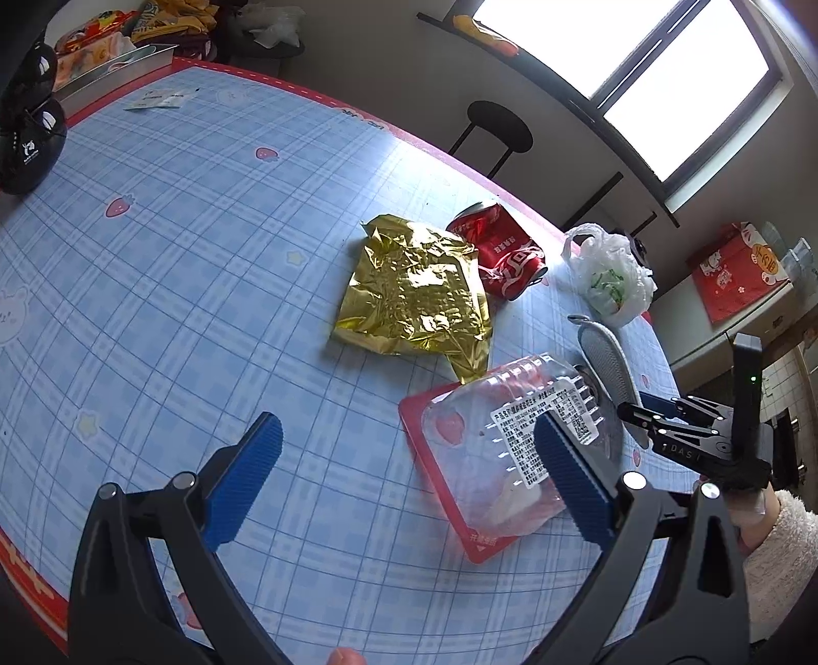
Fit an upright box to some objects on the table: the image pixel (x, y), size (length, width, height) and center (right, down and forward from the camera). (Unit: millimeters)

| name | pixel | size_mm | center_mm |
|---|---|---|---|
| gold foil wrapper | [413, 287] | [118, 108, 33] | [10, -31, 238] |

